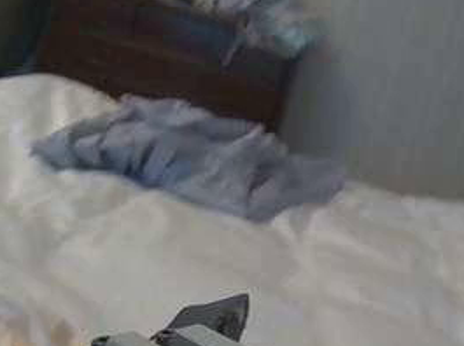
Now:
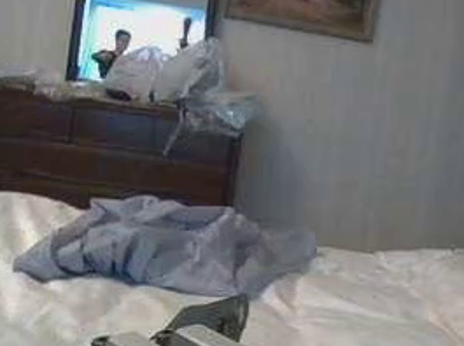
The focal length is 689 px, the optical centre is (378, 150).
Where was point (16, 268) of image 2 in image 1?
[33, 151]
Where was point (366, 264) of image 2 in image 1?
[392, 207]
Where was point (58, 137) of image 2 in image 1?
[119, 31]
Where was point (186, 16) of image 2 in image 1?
out of view
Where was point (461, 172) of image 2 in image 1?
out of view
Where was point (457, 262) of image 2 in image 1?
out of view
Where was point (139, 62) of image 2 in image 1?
out of view
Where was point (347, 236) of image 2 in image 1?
[389, 175]
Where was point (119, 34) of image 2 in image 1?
out of view
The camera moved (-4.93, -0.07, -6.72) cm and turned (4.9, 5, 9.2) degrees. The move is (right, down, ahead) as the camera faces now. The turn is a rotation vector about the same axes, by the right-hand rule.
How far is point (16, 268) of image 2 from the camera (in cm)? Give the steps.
Same point in image 1: (33, 151)
Lens distortion: small
Corrected for the turn = (33, 151) rotated by (-4.9, -5, -9.2) degrees = (-39, 275)
Shift in x = -39 − 16 = -55 px
Pixels from centre = -39 − 378 = -417 px
Depth = (focal length × move right − pixels from centre × move ahead) / shift = (689 × (-4.93) − (-417) × (-6.72)) / (-55) = (-3396.77 − 2802.24) / (-55) = -6199.01 / (-55) = 112.7 cm
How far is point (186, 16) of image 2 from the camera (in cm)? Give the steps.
Same point in image 1: out of view, so can't triangulate
Depth by eye ≈ 359.0 cm
